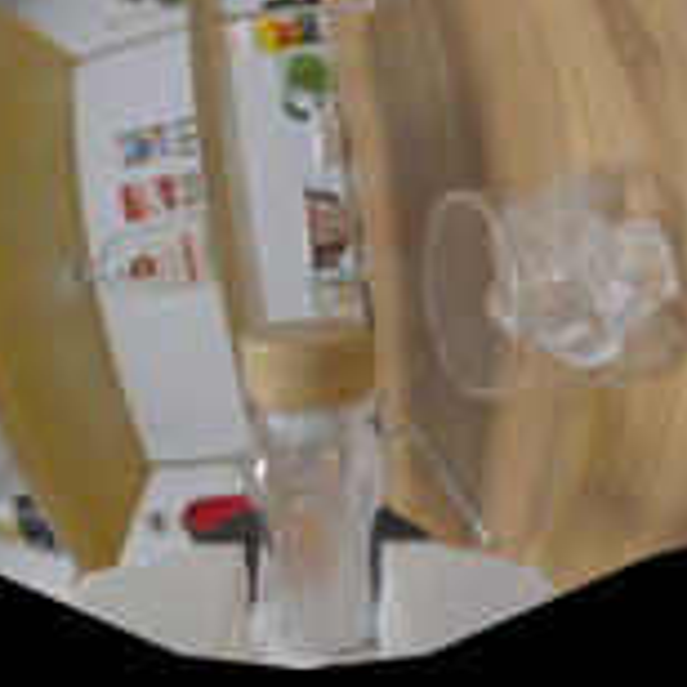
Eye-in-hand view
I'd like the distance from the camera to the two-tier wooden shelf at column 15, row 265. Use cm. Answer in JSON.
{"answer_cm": 20}
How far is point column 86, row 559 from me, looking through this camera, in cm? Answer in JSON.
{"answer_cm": 22}
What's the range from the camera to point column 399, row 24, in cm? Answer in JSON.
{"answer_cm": 25}
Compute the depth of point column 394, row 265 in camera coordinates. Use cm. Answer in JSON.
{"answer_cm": 44}
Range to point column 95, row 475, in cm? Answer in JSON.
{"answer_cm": 28}
